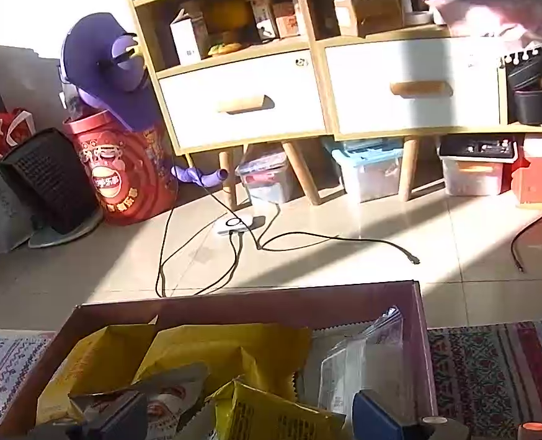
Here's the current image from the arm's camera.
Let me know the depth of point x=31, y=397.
25.9 cm.
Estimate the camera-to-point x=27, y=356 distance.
Looks like 35.2 cm.
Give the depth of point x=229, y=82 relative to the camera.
It's roughly 100.7 cm from the lens.
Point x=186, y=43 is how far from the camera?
100.4 cm from the camera.
